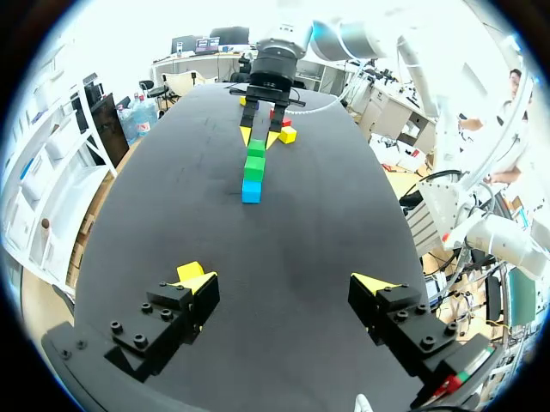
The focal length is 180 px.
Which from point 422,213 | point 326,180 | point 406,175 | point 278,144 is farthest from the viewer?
point 406,175

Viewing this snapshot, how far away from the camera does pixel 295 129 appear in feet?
1.56

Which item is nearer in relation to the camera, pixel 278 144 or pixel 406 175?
pixel 278 144

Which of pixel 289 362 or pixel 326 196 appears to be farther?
pixel 326 196

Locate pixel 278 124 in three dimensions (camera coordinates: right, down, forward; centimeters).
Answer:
(-0.8, -15.3, 29.6)

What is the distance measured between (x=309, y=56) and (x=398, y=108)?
1.44 metres

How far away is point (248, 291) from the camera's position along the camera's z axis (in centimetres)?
22.7

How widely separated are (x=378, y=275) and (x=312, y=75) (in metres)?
2.92

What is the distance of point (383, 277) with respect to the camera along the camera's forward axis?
0.27m

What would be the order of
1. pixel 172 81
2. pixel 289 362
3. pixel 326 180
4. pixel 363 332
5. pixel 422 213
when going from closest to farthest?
pixel 289 362
pixel 363 332
pixel 326 180
pixel 422 213
pixel 172 81

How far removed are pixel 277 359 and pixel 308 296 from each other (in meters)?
0.10

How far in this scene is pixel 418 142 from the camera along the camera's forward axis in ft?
5.81

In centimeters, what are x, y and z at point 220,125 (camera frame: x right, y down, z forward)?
(-17.2, -23.2, 43.7)

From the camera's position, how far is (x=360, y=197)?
36.4 centimetres

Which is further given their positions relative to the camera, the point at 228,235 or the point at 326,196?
the point at 326,196

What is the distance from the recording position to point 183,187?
0.30 meters

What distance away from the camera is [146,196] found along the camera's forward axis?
0.28m

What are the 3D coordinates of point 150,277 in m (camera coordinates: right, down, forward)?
(-0.198, 0.101, 0.203)

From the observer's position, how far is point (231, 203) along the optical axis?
30.3 cm

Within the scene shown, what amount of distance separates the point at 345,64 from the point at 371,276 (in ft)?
8.88

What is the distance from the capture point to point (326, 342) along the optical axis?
0.20 meters

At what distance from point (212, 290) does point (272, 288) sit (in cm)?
14.9

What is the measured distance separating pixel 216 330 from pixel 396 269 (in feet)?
1.04
